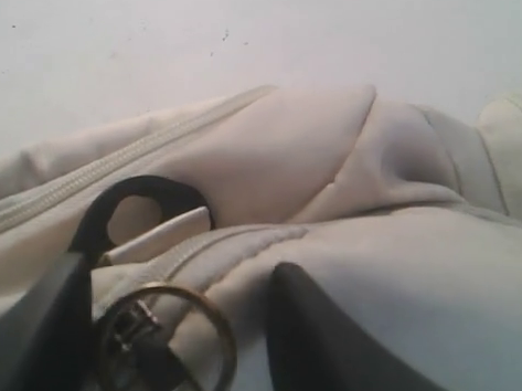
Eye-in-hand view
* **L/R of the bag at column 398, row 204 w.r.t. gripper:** Right.
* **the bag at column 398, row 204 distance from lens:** 149 mm.
